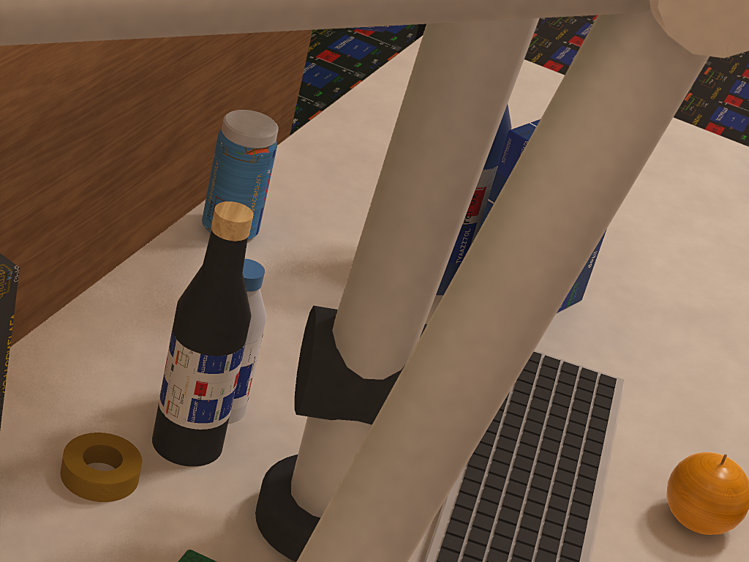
I want the one farther from the camera, the jar at (242, 165) or the roll of tape at (97, 480).
Options: the jar | the roll of tape
Answer: the jar
What gripper opening do I need for the bottle at (206, 347)?
Options: 0.06 m | 0.23 m | 0.03 m | 0.12 m
Answer: 0.06 m
I'm curious how wide the roll of tape at (97, 480) is.
Options: 0.06 m | 0.03 m
Answer: 0.06 m
